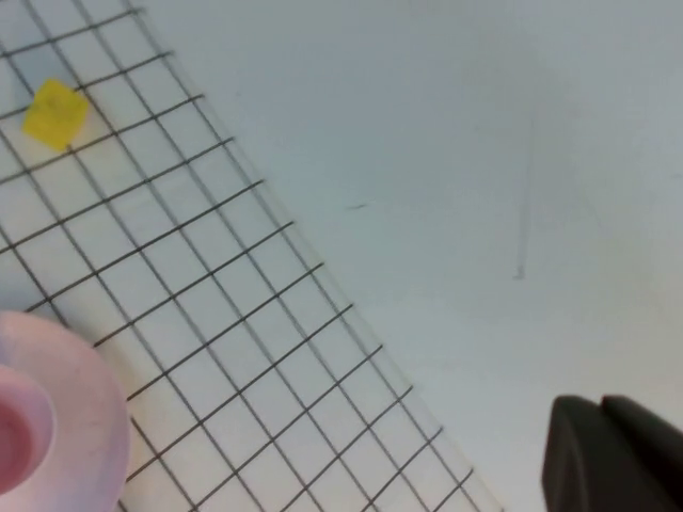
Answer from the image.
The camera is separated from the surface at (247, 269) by 0.592 m.
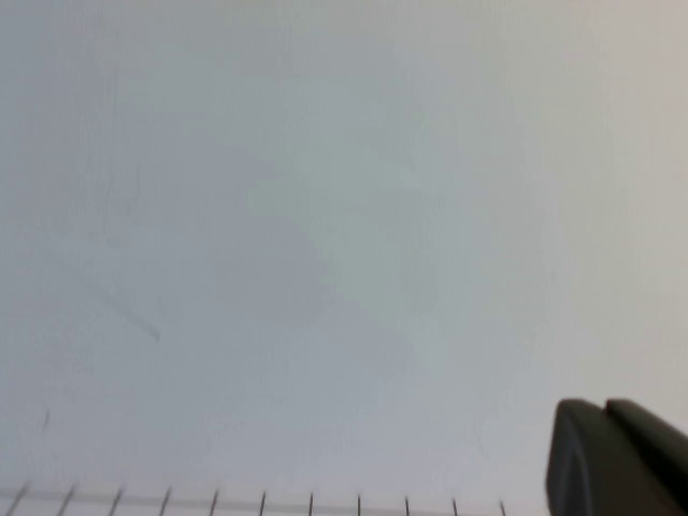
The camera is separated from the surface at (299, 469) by 0.638 m.
